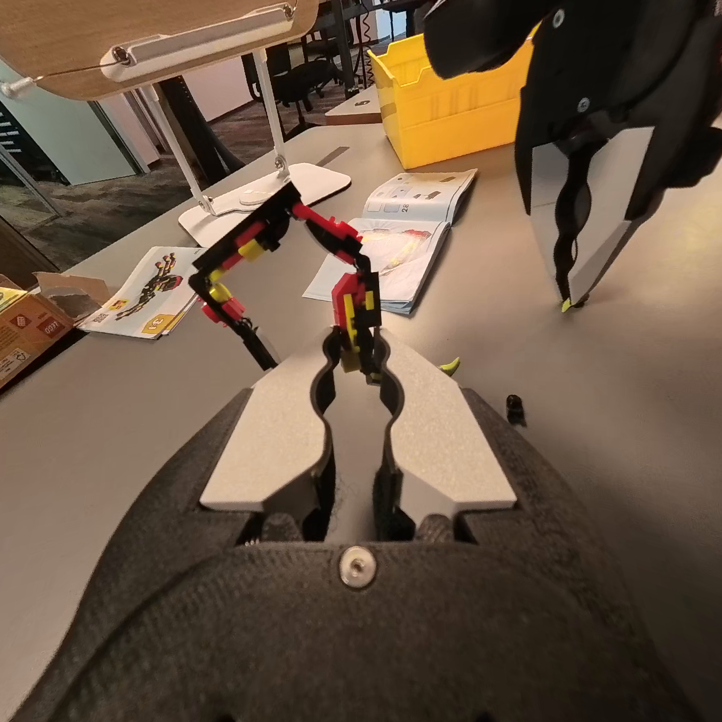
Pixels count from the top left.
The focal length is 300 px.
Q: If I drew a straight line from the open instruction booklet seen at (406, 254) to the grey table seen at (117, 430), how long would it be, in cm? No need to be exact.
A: around 27 cm
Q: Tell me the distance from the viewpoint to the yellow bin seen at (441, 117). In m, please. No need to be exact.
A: around 0.38 m
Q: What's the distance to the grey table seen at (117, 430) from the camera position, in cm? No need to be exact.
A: around 22 cm
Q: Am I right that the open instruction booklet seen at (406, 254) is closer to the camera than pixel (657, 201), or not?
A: no
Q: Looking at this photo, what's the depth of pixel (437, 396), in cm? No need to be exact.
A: around 9 cm
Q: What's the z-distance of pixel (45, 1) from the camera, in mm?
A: around 239 mm
